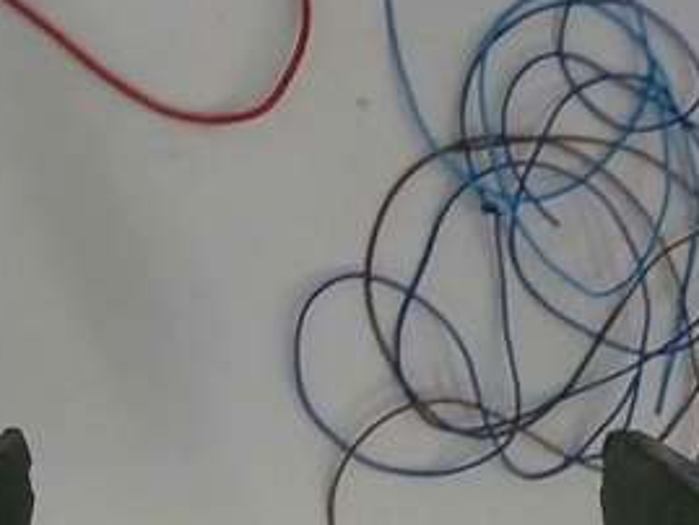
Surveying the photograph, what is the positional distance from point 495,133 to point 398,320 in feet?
0.261

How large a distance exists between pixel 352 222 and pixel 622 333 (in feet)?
0.394

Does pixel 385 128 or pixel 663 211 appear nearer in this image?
pixel 385 128

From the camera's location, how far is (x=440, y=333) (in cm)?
36.7

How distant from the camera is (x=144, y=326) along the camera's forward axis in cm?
32.7

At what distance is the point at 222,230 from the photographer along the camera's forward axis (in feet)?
1.111

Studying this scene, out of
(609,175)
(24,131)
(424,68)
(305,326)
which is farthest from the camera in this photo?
(609,175)

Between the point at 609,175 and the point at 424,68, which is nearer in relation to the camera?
the point at 424,68

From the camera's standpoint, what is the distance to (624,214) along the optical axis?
40.0 centimetres

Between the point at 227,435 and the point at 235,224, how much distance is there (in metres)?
0.070

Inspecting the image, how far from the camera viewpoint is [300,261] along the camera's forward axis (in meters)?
0.349

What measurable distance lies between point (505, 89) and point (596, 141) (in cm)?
4.3

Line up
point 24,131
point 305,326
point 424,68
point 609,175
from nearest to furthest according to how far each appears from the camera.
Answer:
point 24,131 < point 305,326 < point 424,68 < point 609,175

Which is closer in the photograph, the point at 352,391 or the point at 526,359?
the point at 352,391

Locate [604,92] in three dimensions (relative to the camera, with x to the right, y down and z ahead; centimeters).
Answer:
(9.8, -6.5, 39.9)

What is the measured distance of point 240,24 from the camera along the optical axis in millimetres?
345

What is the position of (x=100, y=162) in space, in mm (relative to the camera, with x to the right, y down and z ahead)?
(-80, -32, 325)

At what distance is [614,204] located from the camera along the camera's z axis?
0.399 m

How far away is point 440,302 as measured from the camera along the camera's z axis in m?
0.368

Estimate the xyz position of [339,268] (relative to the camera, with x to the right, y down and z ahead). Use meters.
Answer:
(-0.004, 0.003, 0.354)

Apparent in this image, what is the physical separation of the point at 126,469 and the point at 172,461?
15mm

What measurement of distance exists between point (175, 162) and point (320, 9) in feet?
0.248

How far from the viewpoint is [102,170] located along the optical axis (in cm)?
32.5
